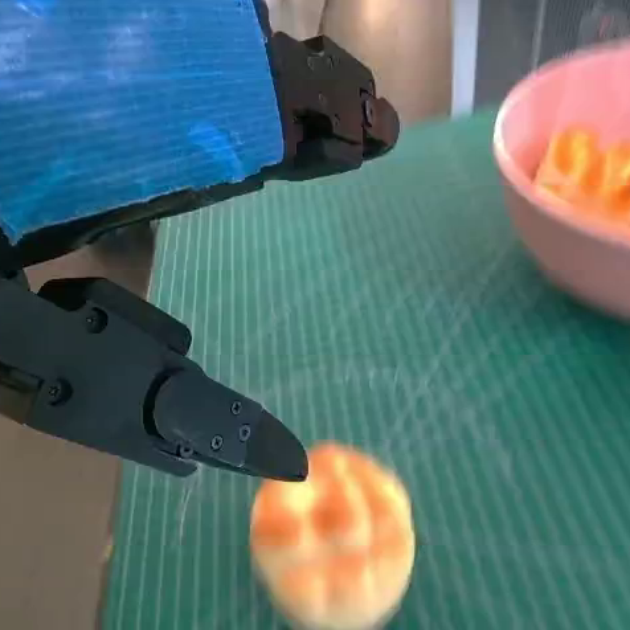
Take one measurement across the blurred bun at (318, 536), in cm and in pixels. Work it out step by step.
True span ~ 6.7 cm
Edges: (250, 536), (414, 536)
Span in the image = 414 - 250 = 164 px
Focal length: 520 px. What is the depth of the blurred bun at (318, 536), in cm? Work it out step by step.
Distance = focal length * true span / span in the image = 520 * 6.7 / 164 = 21.2 cm
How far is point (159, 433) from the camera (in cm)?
9.3
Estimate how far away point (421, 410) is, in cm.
29.7
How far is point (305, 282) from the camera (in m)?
0.380
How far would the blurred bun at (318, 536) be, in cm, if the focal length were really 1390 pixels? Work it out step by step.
Distance = focal length * true span / span in the image = 1390 * 6.7 / 164 = 56.8 cm
